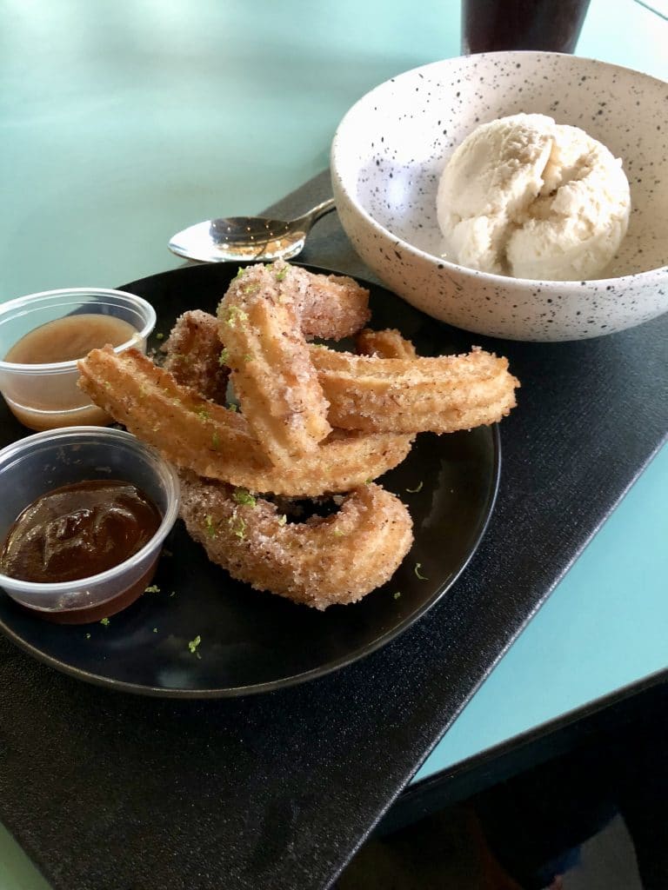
further back: the metal spoon at (248, 237) or the fried churro stick at (225, 433): metal spoon
closest between the spot at pixel (321, 108) and the ice cream scoop at (532, 201): ice cream scoop at (532, 201)
camera-to-spot at pixel (353, 296) distance (millimeters): 401
the spot at pixel (587, 633) depth estimate (millimeters): 356
sensor-to-spot at pixel (656, 403) distance (millimeters): 403
estimated 3D distance, the metal spoon at (248, 237) to the ice cream scoop at (532, 201) (millimeters): 133
dist the fried churro stick at (225, 433) to the spot at pixel (353, 296) (millimeters): 88
